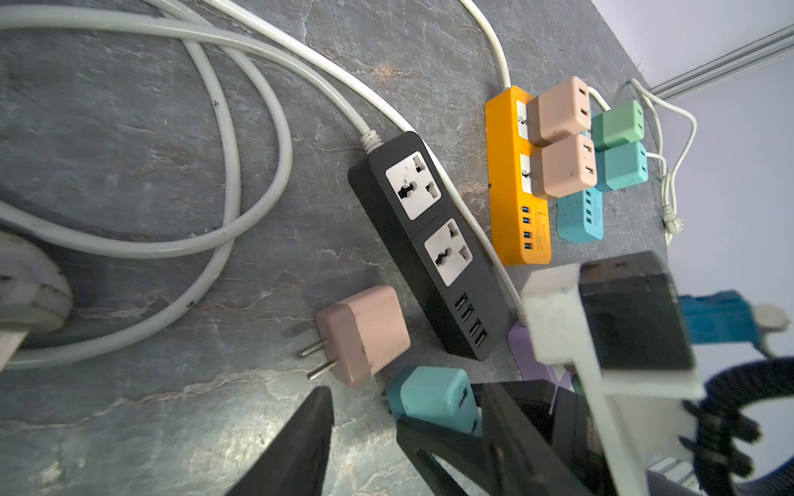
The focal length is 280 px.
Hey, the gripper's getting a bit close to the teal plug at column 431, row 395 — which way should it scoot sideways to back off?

left

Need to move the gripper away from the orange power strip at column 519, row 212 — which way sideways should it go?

left

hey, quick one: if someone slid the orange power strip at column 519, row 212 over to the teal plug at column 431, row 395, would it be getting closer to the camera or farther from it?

closer

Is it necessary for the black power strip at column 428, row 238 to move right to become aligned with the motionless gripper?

no

